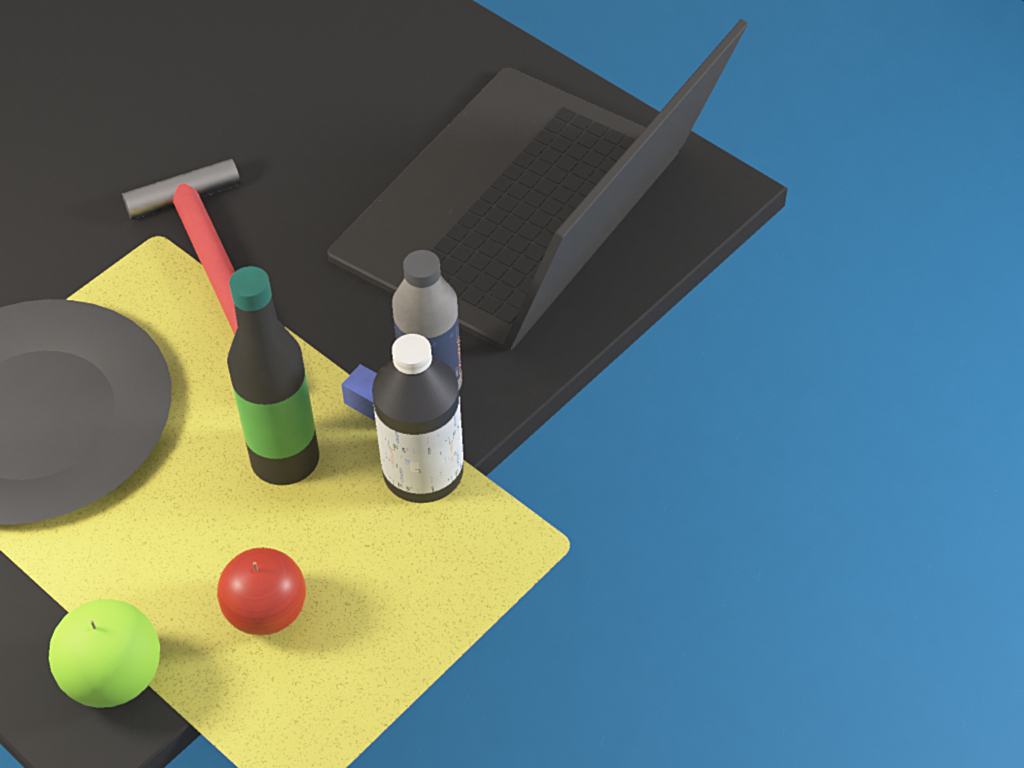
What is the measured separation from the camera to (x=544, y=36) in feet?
9.351

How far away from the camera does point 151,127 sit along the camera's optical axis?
68.57 inches

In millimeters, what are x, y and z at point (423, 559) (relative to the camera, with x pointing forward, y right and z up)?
(1427, -73, -145)

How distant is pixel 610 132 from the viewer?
171.0 cm

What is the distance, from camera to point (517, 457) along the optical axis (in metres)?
2.335

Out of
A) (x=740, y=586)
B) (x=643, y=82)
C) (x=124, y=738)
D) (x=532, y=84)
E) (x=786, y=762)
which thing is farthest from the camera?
(x=643, y=82)

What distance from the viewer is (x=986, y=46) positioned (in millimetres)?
2821

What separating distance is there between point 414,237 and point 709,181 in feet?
0.972

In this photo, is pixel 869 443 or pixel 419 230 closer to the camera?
pixel 419 230

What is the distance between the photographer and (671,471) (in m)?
2.318

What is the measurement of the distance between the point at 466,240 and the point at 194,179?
0.272 m

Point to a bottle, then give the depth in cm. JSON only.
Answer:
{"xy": [418, 423], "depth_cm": 137.0}

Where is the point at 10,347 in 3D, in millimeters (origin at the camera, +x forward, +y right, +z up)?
(1561, -453, 33)

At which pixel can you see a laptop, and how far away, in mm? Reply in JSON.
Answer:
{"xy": [520, 195], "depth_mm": 1659}

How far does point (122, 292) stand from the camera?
5.276 feet

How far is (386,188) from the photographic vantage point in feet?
5.530

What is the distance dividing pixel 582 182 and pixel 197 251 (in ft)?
1.224

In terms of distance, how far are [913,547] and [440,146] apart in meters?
0.915

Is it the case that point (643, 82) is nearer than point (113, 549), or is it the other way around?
point (113, 549)
